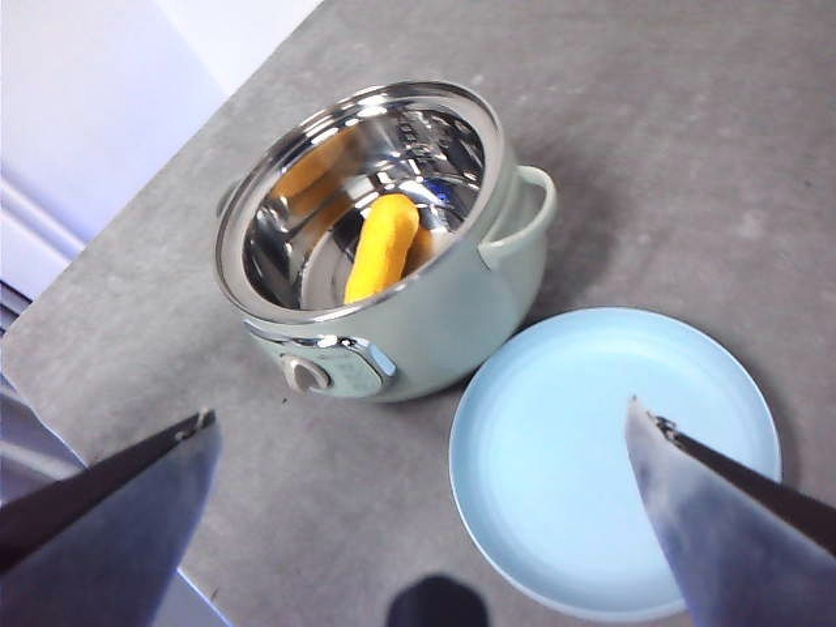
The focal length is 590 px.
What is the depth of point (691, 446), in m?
0.114
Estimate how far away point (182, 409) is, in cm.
56.8
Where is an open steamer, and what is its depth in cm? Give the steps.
Location: (438, 320)
Edge pixels: (260, 343), (510, 152)
Span in pixels = sqrt((510 - 260)^2 + (343 - 152)^2) = 315 px
Actual span: about 21.7 cm
Distance from the camera = focal length * actual span / span in pixels = 590 * 21.7 / 315 = 40.6 cm
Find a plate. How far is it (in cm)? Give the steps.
Location: (615, 457)
Edge pixels: (511, 582), (699, 332)
Span in pixels = sqrt((699 - 511)^2 + (582 - 332)^2) = 313 px
Actual span: about 20.1 cm
Distance from the camera = focal length * actual span / span in pixels = 590 * 20.1 / 313 = 37.9 cm
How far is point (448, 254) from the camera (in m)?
0.367
